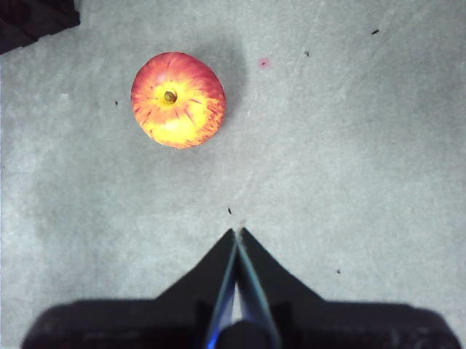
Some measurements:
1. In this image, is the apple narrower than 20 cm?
Yep.
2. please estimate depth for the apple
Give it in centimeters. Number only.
25.1
